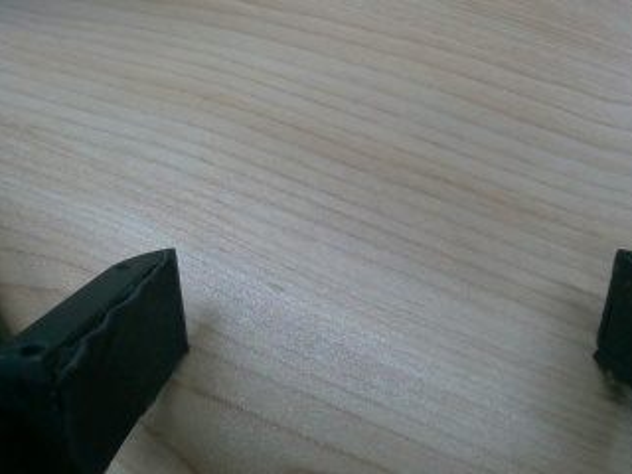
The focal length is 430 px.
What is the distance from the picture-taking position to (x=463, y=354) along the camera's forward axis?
9.1cm

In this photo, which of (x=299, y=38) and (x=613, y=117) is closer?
(x=613, y=117)

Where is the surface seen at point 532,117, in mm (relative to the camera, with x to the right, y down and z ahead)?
(62, -34, 117)

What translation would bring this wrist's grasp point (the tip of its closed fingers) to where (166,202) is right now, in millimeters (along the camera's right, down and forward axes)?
(-57, -17, 3)

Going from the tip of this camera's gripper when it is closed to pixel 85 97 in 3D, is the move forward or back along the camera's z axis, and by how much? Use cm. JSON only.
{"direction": "forward", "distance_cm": 2.2}

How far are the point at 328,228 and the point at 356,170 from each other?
1.8 centimetres

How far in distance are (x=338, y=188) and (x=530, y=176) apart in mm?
51

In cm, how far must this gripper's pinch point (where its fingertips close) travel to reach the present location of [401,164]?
2.8

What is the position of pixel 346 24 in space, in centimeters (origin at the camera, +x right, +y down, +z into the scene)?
(1.0, -7.0, 14.0)

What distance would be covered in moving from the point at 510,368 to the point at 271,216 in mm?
66

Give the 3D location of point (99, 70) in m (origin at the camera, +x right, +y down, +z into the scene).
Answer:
(-0.066, -0.052, 0.138)

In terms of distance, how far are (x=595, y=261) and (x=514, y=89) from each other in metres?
0.06

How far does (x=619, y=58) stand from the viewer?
0.411 ft

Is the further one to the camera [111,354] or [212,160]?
[212,160]

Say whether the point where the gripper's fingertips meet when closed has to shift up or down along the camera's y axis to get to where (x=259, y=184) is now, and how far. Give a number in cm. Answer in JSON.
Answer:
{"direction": "up", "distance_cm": 2.2}

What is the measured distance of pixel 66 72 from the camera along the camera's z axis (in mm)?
138

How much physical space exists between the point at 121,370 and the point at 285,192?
0.195 ft

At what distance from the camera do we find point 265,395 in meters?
0.09

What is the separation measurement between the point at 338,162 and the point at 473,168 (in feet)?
0.12

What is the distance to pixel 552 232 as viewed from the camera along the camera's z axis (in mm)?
101

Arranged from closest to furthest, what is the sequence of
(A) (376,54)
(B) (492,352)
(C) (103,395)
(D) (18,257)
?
1. (C) (103,395)
2. (B) (492,352)
3. (D) (18,257)
4. (A) (376,54)

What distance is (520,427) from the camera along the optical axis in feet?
0.27

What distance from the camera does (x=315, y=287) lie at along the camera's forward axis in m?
0.10

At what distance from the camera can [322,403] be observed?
89mm

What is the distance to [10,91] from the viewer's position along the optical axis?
0.447 ft

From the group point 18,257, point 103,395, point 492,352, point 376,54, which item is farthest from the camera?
point 376,54

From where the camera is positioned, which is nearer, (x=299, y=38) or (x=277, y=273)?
(x=277, y=273)
